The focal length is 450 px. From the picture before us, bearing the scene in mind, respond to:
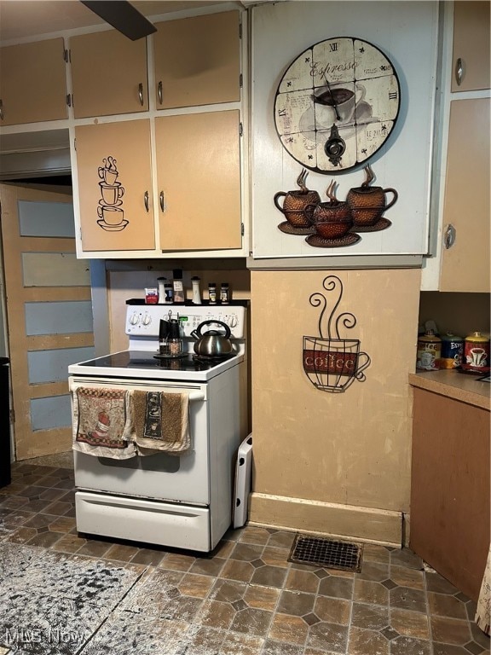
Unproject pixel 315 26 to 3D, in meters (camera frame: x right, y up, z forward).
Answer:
(0.32, 1.36, 2.03)

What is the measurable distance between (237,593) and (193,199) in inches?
72.2

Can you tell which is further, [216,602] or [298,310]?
[298,310]

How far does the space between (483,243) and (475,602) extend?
146 cm

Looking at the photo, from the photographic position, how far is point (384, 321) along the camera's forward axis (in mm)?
2109

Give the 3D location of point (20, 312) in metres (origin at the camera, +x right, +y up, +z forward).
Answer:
(-1.58, 0.10, 3.15)

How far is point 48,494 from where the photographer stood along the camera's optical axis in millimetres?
2746

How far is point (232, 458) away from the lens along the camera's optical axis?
2373 mm

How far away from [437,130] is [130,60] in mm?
1577

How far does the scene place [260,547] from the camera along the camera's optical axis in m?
2.18

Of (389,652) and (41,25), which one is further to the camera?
(41,25)

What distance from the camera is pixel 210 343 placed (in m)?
2.31

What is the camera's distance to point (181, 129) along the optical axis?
229cm

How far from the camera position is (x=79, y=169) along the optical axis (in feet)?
8.20

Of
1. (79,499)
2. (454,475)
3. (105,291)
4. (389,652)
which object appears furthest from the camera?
(105,291)

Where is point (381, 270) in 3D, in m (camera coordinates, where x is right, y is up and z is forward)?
(0.63, 0.26, 2.09)

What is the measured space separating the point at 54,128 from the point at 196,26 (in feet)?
3.14

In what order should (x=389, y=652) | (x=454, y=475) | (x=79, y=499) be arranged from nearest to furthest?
(x=389, y=652) → (x=454, y=475) → (x=79, y=499)

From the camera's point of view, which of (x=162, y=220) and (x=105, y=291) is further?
(x=105, y=291)

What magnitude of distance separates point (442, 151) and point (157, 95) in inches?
56.2

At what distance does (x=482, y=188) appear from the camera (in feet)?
6.23

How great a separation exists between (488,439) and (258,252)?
4.24 feet

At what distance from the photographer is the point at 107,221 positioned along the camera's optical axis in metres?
2.50
